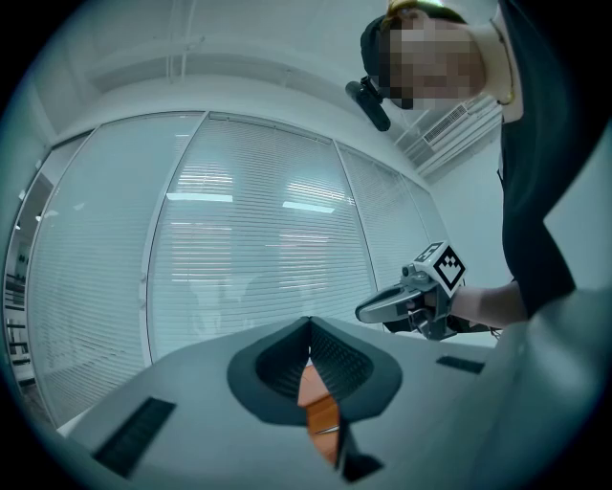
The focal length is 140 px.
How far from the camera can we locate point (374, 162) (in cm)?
139.8

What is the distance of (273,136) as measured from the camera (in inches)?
35.48

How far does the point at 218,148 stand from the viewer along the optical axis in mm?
687

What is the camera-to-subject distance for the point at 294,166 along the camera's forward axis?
0.87 m

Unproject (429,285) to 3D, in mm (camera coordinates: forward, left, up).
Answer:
(180, -192, -65)

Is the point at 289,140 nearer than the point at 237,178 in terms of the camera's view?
No

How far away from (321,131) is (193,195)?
1192mm

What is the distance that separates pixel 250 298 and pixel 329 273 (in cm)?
39.5

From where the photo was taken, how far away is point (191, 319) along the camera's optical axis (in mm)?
420

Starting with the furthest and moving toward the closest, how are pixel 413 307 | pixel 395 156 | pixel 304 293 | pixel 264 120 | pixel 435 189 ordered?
pixel 435 189, pixel 395 156, pixel 264 120, pixel 304 293, pixel 413 307

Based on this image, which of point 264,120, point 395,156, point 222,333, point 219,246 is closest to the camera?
point 222,333

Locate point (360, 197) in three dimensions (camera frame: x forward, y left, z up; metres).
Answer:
(1.043, -0.418, 0.357)

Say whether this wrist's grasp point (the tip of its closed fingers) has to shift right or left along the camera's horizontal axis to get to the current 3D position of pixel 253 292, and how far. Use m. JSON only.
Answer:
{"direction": "left", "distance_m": 0.222}

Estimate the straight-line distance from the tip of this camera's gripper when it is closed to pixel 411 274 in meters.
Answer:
0.22

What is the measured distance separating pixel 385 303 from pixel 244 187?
762 mm

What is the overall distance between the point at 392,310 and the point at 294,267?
500mm

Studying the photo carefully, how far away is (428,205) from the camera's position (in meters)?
1.78

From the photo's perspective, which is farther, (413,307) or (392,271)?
(392,271)

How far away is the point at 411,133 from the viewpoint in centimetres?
187.2

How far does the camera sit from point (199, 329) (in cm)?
41.9

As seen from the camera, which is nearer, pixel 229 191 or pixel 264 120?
pixel 229 191

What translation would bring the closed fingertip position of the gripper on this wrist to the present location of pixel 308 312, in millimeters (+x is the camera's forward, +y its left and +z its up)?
(500, 0, -254)

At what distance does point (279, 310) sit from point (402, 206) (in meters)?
1.49

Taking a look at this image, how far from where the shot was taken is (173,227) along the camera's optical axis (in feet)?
1.58

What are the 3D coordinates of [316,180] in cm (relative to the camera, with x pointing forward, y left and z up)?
(90.7, -6.2, 42.1)

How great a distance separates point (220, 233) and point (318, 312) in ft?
1.85

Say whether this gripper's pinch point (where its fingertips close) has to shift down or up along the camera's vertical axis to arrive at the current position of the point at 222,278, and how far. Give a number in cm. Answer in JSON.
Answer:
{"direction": "down", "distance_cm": 8.6}
